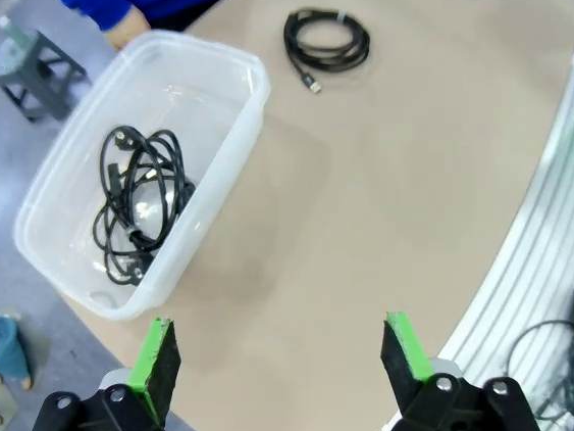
### Let me know the depth of the surface at (36, 41). A rough figure will do. Reply in plain English.
About 1280 millimeters from the camera.

### Could you work out the distance between the surface at (529, 148) and the surface at (74, 234)? A rough figure will do. Reply in plain English.
About 673 millimeters.

### What distance separates the surface at (314, 295) from the camera? A rough figure will do. Reply in plain English.
433 millimeters from the camera.

### Depth of the surface at (74, 234) from the viewer? A rough figure will do. Reply in plain English.
454 millimeters or so.

### So how far away from us is the surface at (112, 360) in this picture? A rough figure will do. Reply in plain English.
Looks like 1280 millimeters.

